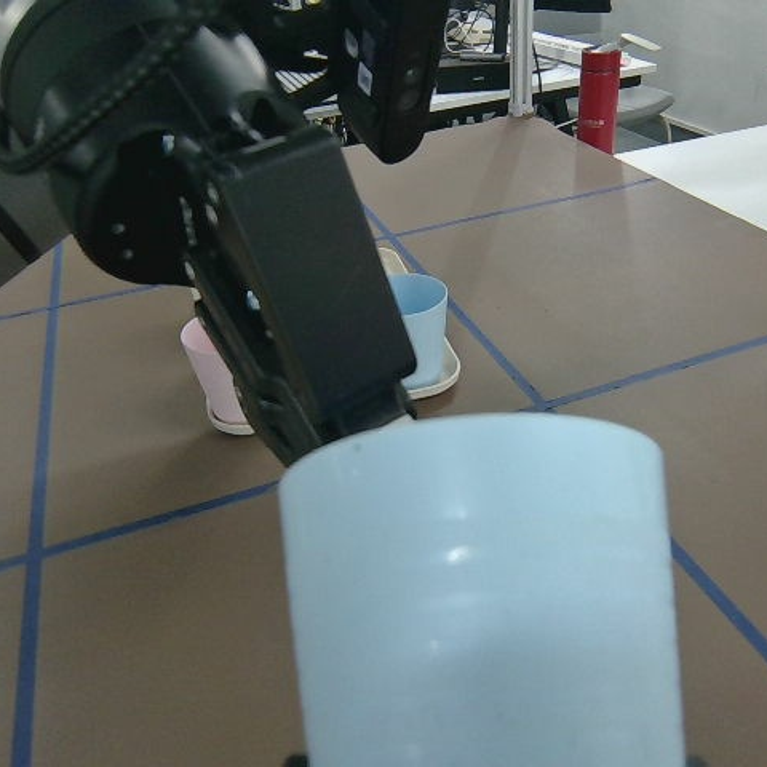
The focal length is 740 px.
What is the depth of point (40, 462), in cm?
60.2
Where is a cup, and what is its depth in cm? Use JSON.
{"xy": [481, 595], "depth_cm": 12.0}
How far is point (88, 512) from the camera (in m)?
0.550
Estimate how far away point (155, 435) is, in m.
0.623
